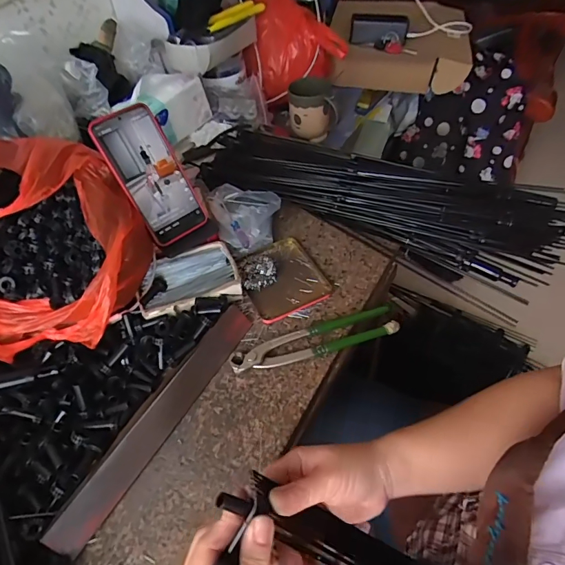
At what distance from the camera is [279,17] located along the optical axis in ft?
2.785

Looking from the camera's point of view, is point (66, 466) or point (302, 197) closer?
point (66, 466)

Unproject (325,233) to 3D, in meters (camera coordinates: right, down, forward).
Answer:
(0.064, -0.073, 0.609)

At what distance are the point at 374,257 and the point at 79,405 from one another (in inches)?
15.89

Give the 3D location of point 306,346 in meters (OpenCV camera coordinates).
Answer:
(0.028, 0.077, 0.485)

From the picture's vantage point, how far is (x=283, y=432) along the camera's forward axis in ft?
1.385

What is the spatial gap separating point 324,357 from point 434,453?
162 mm

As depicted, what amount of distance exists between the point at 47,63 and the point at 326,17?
924 millimetres

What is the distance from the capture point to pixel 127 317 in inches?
18.87

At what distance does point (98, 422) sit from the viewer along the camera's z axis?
429 millimetres

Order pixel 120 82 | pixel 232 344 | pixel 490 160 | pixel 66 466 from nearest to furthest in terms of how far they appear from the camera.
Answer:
pixel 66 466 → pixel 232 344 → pixel 120 82 → pixel 490 160

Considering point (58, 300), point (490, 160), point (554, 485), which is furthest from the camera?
point (490, 160)

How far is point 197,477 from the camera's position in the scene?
0.400m

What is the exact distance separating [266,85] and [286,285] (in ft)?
1.848

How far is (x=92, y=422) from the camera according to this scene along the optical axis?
428 mm

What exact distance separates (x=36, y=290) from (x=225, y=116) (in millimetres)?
499

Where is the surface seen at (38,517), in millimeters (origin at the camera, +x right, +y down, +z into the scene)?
(-215, 207, 359)

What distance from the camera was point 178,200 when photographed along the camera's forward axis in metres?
0.527

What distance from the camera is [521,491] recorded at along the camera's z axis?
231mm

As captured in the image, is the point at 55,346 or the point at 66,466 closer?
the point at 66,466

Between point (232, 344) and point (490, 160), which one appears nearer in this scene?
point (232, 344)

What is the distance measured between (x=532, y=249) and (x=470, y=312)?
93.0cm

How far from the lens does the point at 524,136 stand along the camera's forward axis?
49.95 inches
